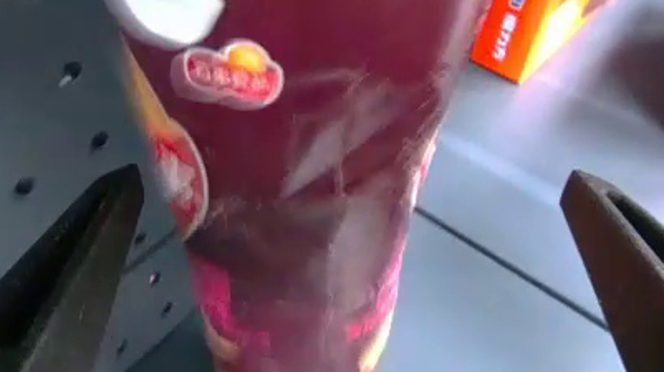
Pixel (254, 225) appears at a camera distance of 10 centimetres.
Pixel (154, 262) appears at a camera distance of 21 centimetres.
Measured from the camera, pixel (265, 146) is 8 centimetres away.
Pixel (534, 214) sits 30 centimetres from the camera.
The distance from the camera to pixel (583, 230) is 12 centimetres.
The photo places pixel (4, 129) at a depth of 14 centimetres.
